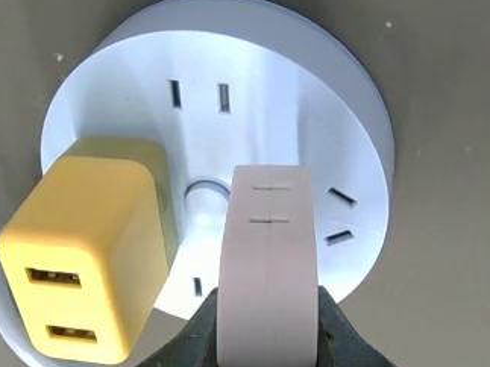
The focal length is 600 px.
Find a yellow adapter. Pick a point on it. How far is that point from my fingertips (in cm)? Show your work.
Where the fingertips would meet: pixel (271, 296), depth ≈ 14.9 cm
Yellow adapter: pixel (85, 249), depth ≈ 12.6 cm
Forward = object depth − fingertip depth = 12.6 − 14.9 = -2.3 cm
Right of the fingertips ≈ -3.9 cm
Down from the fingertips ≈ -1.3 cm
Total distance = √(forward² + right² + down²) = √((-2.3)² + (-3.9)² + (-1.3)²) = 4.7 cm
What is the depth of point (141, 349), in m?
0.267
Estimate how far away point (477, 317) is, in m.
0.216
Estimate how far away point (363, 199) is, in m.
0.158
